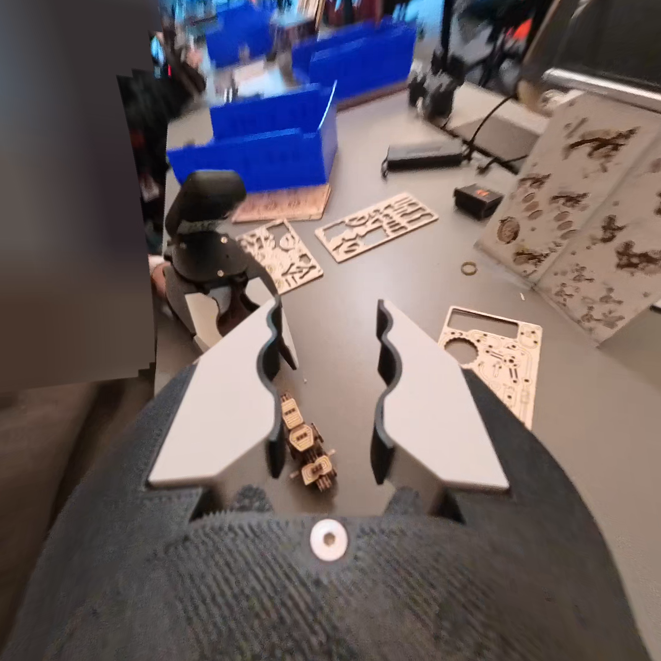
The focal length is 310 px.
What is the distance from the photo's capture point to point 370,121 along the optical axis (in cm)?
71.2

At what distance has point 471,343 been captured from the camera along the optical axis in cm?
31.6

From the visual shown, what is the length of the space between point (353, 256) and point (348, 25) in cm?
280.4

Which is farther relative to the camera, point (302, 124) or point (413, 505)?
point (302, 124)

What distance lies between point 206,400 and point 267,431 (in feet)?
0.07

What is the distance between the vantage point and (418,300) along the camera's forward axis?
366mm

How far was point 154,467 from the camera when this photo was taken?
0.213ft

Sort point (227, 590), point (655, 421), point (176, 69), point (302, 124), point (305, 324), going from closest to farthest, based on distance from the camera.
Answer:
point (227, 590) < point (655, 421) < point (305, 324) < point (302, 124) < point (176, 69)

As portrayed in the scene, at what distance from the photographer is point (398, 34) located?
742 mm

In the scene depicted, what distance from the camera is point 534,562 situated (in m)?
0.05

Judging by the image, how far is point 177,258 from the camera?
0.925 ft

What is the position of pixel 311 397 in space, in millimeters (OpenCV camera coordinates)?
(-20, 68, 313)

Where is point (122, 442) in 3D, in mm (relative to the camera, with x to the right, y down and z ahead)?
(-47, 25, 70)

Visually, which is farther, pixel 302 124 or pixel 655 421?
pixel 302 124

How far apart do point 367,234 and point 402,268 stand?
9.3cm

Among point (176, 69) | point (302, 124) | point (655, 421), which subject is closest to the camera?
point (655, 421)

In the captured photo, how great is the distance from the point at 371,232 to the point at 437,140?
30.5 centimetres

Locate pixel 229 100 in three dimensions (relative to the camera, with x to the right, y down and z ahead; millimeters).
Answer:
(-329, -747, 993)

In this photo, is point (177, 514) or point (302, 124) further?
point (302, 124)

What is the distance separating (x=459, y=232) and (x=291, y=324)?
0.872ft

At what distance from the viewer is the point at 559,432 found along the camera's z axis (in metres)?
0.25

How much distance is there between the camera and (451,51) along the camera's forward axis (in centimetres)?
281.1

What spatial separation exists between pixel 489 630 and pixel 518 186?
15.19 inches
